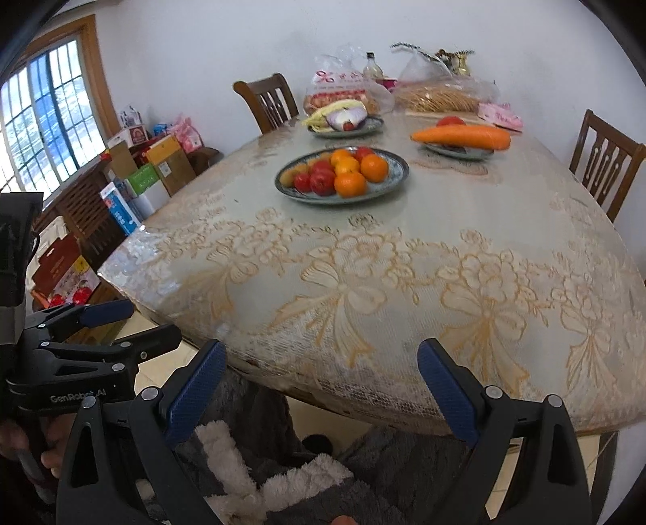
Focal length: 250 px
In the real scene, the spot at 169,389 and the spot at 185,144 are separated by 1.993 m, point to point.
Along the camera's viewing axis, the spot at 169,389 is 0.068 m out.
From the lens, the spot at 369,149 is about 0.308 m away.
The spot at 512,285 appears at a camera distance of 0.164 m.
